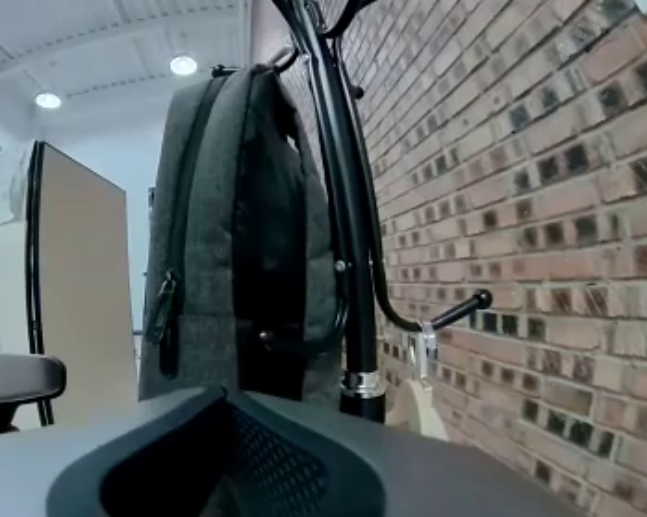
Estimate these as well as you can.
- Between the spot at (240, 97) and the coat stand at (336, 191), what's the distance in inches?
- Approximately 5.3 inches.
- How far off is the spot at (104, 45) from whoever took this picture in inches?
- Approximately 119.1 inches.
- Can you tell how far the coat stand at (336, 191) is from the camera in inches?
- Approximately 11.4 inches.
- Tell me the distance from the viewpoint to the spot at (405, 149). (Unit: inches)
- Approximately 36.4 inches.
